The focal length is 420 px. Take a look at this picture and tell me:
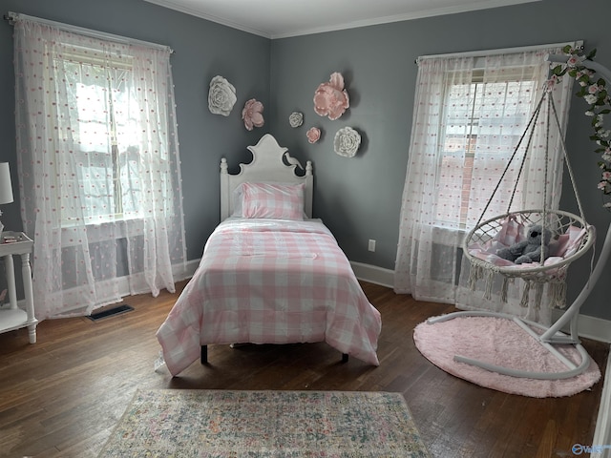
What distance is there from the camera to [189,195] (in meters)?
4.15

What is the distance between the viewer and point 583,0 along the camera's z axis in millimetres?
2957

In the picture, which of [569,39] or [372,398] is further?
[569,39]

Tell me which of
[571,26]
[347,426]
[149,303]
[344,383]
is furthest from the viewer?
[149,303]

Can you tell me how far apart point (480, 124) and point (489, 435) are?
7.87 feet

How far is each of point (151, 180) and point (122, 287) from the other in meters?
0.99

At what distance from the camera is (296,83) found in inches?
181

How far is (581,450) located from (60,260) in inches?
138

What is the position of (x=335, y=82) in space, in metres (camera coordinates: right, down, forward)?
(0.30, -1.48, 4.20)

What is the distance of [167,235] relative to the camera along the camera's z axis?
3881 mm

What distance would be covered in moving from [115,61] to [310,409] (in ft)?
9.80

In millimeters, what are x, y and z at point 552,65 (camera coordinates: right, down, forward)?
(1804, -1197, 3047)

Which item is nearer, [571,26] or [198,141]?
[571,26]

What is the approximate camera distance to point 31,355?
106 inches

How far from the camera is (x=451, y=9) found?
350 cm

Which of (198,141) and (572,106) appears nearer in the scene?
(572,106)

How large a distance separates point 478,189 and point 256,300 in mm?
2171

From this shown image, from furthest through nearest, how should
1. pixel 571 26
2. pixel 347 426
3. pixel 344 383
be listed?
pixel 571 26
pixel 344 383
pixel 347 426

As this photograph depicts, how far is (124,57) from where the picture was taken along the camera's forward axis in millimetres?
3387

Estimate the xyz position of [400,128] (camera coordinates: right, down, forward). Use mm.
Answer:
(902, -957, 3959)

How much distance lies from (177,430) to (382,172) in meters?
2.96

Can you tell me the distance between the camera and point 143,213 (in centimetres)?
365

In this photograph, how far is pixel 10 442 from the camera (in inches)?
76.0
